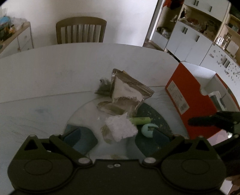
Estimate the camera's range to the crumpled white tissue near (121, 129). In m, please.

0.193m.

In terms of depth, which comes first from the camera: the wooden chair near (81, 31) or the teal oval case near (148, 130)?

The teal oval case.

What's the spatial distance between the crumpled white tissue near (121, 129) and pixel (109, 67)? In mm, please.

222mm.

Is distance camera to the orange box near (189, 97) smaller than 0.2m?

Nope.

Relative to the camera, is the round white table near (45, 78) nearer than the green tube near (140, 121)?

Nope.

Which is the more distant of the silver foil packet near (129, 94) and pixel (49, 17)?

Pixel (49, 17).

